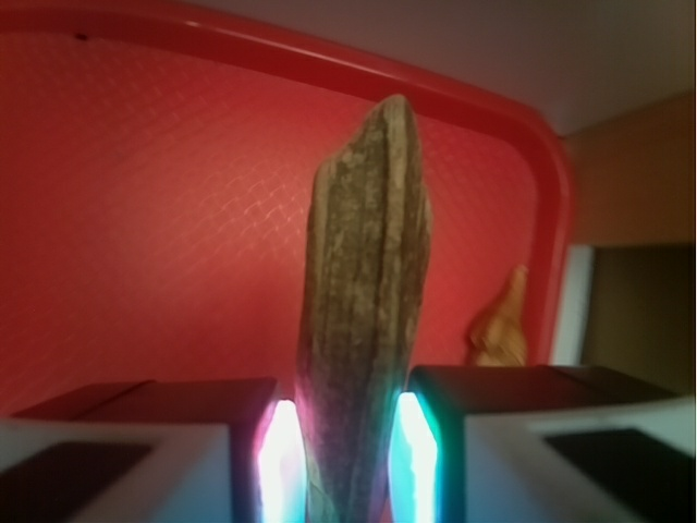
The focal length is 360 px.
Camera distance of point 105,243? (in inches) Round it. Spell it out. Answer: seven inches
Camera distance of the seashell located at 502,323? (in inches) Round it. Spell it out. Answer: eight inches
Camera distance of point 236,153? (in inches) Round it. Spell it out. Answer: eight inches
